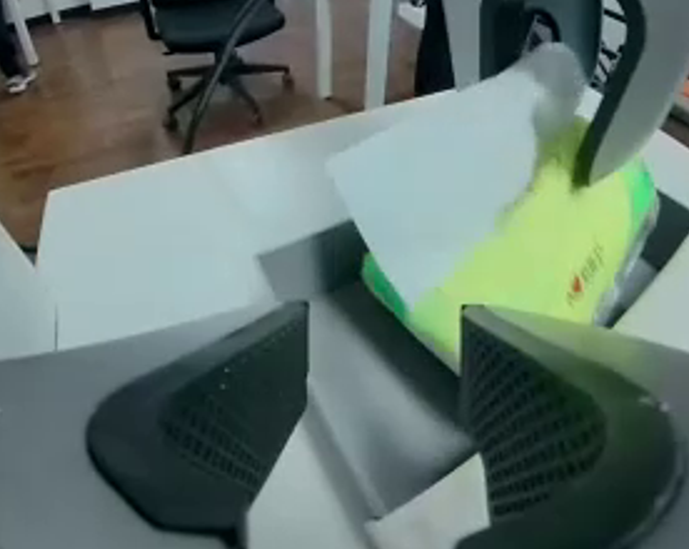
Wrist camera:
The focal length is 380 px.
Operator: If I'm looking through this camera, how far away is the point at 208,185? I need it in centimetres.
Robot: Its depth is about 28.9cm.
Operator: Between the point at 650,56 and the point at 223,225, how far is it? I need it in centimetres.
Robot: Best guess: 26.5cm.
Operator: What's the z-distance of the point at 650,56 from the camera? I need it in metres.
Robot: 0.086m or so.
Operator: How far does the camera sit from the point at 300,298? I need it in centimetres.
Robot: That's 22.6cm.
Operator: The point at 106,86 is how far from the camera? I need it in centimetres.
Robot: Looks like 174.1cm.
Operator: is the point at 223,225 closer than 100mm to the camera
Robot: no
